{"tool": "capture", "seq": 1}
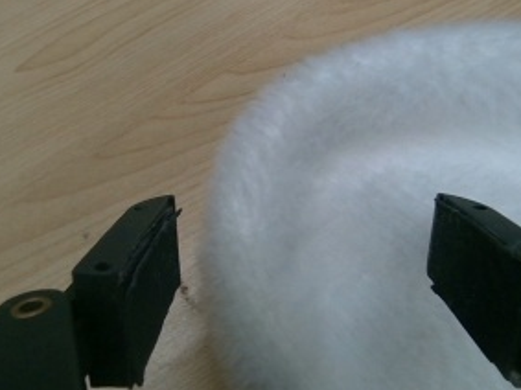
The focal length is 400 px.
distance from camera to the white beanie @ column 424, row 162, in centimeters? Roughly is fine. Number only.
15
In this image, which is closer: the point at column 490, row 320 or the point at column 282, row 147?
point at column 490, row 320
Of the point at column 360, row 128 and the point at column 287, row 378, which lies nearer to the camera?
point at column 287, row 378
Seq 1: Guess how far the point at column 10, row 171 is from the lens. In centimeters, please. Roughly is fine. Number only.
15
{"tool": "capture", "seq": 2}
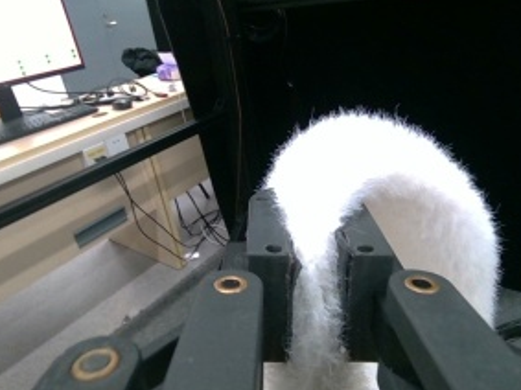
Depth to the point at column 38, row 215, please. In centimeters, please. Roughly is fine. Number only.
128
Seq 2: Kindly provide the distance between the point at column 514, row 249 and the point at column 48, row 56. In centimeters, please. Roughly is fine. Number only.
177
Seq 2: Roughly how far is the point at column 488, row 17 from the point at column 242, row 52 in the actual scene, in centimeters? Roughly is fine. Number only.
71
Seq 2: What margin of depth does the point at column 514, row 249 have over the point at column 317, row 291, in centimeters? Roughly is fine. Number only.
115
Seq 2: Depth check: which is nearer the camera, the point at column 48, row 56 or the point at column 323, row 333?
point at column 323, row 333
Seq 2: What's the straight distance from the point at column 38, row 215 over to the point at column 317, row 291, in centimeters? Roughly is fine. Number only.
140
